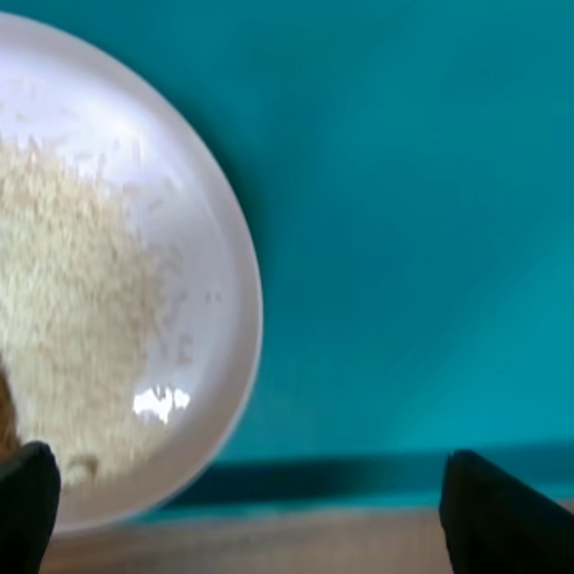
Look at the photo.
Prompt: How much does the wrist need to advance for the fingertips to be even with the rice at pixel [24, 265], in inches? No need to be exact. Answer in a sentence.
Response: The rice at pixel [24, 265] lies ahead of the gripper tips, along the gripper axis, by 4 inches.

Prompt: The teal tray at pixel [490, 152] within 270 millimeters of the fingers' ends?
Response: Yes

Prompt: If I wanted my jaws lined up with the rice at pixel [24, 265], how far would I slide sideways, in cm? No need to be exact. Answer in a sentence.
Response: The side-to-side move that centers the gripper on the rice at pixel [24, 265] is 8 centimeters to the left.

